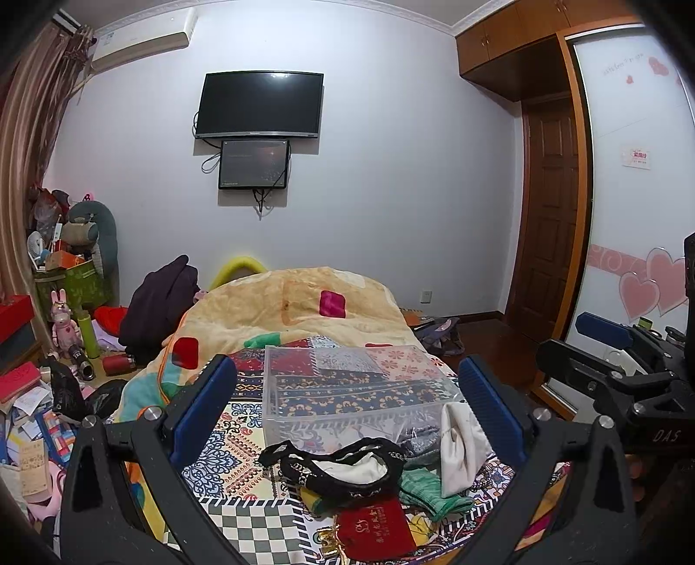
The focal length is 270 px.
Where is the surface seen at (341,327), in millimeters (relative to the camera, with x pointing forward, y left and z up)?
(740, 18, -131)

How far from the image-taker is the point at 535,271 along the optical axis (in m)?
1.777

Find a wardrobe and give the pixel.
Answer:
(643, 174)

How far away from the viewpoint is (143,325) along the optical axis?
644mm

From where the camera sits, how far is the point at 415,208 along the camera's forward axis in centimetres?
172.8

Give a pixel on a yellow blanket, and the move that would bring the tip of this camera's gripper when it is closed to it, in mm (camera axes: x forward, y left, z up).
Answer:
(304, 300), offset (678, 132, -25)

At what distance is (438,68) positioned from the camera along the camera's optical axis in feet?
4.811

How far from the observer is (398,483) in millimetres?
209

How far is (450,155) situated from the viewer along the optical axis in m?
1.683

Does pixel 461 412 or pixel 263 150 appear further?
pixel 263 150

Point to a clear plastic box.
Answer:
(356, 387)

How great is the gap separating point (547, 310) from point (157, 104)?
3.094 m

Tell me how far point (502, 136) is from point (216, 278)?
2.470 m

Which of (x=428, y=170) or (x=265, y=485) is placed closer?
(x=265, y=485)

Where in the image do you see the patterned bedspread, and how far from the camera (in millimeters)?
[243, 439], 282 millimeters

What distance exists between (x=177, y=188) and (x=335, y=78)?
47.05 inches

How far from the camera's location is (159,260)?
1.370 meters

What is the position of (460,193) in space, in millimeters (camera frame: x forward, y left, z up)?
(1787, -835, 652)

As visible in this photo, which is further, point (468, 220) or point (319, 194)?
point (468, 220)

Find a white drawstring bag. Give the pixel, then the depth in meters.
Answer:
[461,448], 0.231 meters

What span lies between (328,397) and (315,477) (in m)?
0.201

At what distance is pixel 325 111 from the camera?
54.95 inches
